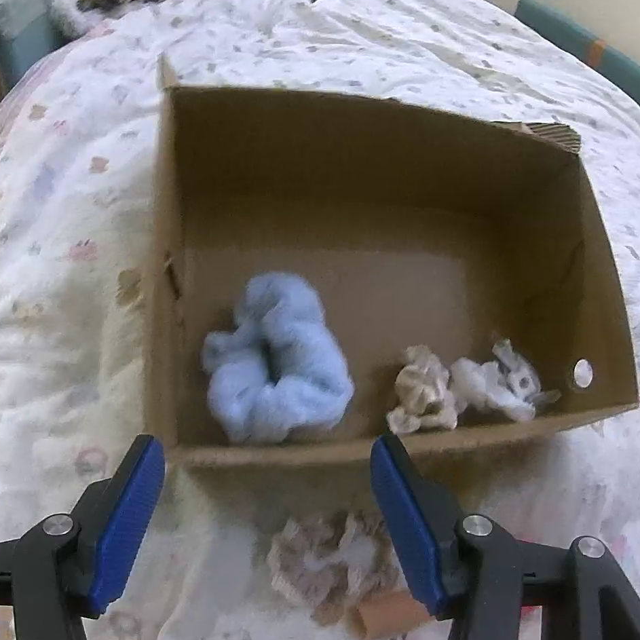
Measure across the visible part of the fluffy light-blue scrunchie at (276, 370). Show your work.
True size ≈ 7.2 cm
Edge pixels: (208, 377), (336, 340)
Size in the image = √((336 - 208)² + (377 - 340)²) = 133 px
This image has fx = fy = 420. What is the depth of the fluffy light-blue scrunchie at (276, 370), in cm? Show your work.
Distance = focal length × true size / size in the image = 420 × 7.2 / 133 = 22.7 cm
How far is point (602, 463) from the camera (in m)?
0.227
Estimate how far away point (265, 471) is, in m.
0.226
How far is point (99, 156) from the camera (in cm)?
37.0
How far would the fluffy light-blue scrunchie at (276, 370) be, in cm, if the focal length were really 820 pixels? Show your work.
Distance = focal length × true size / size in the image = 820 × 7.2 / 133 = 44.4 cm
